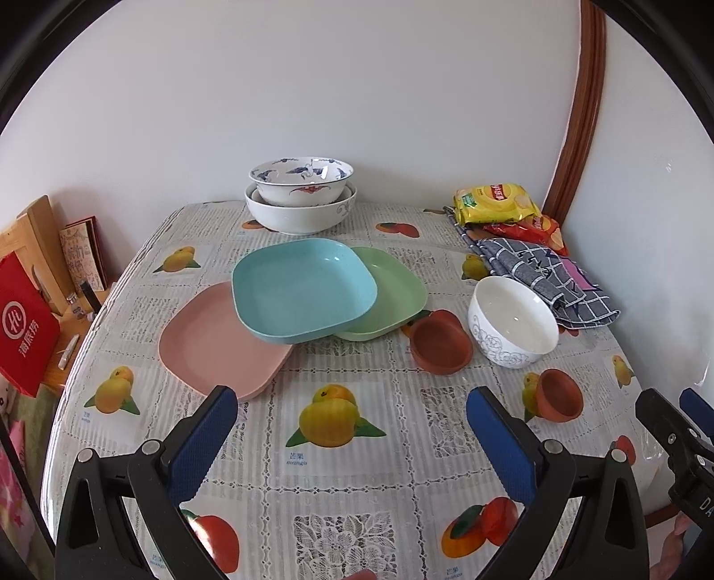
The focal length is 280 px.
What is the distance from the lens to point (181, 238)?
424mm

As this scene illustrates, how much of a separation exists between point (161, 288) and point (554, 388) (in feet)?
1.764

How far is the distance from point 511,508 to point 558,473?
0.689ft

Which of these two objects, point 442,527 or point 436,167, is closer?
point 442,527

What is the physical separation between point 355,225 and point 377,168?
166mm

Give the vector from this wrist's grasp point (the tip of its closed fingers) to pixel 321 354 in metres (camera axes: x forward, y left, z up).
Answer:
(0.158, 0.033, -0.012)

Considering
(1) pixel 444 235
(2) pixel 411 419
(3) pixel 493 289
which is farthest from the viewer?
(1) pixel 444 235

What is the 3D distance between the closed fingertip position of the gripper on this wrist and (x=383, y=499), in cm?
13.6

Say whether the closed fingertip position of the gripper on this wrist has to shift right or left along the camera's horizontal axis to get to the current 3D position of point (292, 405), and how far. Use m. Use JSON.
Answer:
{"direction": "left", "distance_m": 0.056}

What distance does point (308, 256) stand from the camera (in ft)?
1.085

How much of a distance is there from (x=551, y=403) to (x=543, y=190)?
0.653m

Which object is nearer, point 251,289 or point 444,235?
point 251,289

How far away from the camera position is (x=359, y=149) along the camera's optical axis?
50.7 cm

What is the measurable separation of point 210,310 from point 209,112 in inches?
17.39

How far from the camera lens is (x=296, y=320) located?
281 mm

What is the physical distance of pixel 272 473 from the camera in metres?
0.194

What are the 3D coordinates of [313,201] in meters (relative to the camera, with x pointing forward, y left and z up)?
(0.400, 0.062, 0.170)

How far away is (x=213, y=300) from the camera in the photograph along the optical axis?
11.88 inches

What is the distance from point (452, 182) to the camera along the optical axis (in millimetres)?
571

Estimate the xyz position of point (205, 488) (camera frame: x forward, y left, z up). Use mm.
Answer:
(172, 124, -150)

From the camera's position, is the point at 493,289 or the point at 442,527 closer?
the point at 442,527

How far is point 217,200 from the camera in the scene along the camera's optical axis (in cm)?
53.4

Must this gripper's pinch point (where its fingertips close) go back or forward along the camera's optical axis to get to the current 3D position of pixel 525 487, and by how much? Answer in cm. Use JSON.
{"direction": "back", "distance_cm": 7.5}

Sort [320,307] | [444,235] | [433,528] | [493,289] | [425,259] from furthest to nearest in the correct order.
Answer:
1. [444,235]
2. [425,259]
3. [493,289]
4. [320,307]
5. [433,528]

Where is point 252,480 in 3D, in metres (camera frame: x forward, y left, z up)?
(0.187, 0.084, -0.141)

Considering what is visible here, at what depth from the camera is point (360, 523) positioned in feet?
0.561

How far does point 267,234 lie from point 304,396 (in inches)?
12.05
